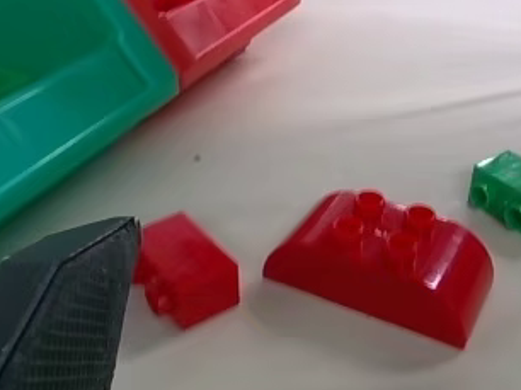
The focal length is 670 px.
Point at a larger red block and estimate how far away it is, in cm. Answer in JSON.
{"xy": [399, 264], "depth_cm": 18.3}
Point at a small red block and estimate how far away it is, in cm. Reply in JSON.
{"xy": [188, 276], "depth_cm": 18.4}
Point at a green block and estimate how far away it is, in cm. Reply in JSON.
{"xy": [520, 193], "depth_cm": 22.4}
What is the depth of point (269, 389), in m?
0.17
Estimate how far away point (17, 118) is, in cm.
20.3
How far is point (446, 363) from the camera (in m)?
0.18
